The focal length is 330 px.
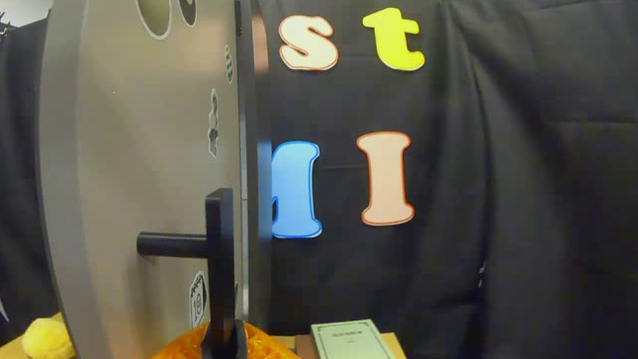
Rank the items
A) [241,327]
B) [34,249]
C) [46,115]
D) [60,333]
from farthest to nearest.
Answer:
1. [34,249]
2. [60,333]
3. [241,327]
4. [46,115]

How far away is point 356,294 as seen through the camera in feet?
3.085

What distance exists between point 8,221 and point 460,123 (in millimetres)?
1447

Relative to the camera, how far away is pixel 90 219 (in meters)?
0.073

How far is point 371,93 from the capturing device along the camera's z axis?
971 millimetres

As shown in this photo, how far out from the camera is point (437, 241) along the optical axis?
3.077 feet

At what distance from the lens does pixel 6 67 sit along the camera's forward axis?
0.541 metres

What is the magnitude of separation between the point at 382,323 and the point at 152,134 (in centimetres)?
105.6

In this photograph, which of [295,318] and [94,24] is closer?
[94,24]

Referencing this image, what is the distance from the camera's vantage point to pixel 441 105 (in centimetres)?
98.5

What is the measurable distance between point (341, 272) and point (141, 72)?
91.7 centimetres

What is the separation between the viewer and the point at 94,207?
75 mm

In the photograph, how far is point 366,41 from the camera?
98.8 centimetres

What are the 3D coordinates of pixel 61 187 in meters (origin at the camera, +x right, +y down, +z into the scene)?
(-0.071, 0.002, 0.067)

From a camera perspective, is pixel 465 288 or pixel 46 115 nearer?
pixel 46 115

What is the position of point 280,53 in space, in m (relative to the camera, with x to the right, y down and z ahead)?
(-0.097, -0.446, 0.918)

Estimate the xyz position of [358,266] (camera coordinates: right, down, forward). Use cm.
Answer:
(13.3, 29.7, 94.1)

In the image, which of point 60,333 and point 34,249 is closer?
point 60,333

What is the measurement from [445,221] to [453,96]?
44.8cm

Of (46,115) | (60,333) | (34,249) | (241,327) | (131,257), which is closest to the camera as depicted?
(46,115)

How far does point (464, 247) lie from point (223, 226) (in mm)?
933

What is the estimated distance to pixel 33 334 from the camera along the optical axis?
32.2 centimetres

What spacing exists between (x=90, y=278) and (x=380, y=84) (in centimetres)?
102.1
